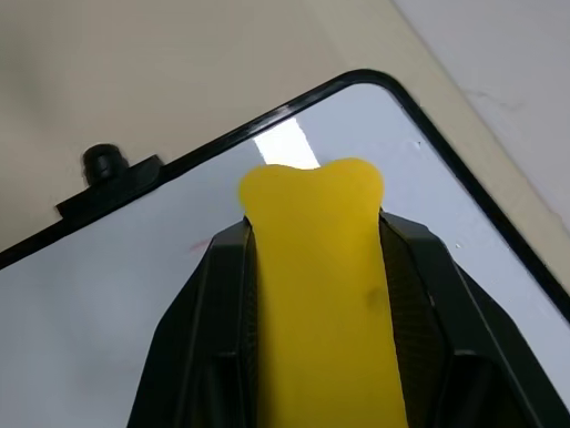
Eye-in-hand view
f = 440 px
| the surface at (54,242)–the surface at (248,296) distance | 8cm |
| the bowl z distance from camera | Can't see any bowl |
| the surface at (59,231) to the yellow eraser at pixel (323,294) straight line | 8cm |
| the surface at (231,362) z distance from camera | 6cm |
